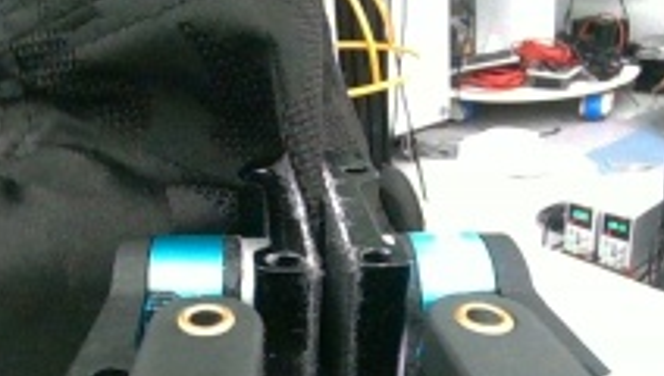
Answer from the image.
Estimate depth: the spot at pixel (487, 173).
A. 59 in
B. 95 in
B
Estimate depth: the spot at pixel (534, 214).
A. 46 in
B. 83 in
B
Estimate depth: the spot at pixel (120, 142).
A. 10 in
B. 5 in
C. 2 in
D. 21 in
B
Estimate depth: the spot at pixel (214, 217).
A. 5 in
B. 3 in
A
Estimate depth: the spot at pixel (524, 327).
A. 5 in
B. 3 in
B
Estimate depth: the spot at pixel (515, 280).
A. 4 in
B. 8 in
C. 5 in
A
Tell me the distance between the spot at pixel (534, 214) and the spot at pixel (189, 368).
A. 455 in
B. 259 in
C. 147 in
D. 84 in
D
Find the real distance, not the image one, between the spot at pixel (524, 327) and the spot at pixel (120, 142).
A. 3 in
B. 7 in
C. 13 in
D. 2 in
A
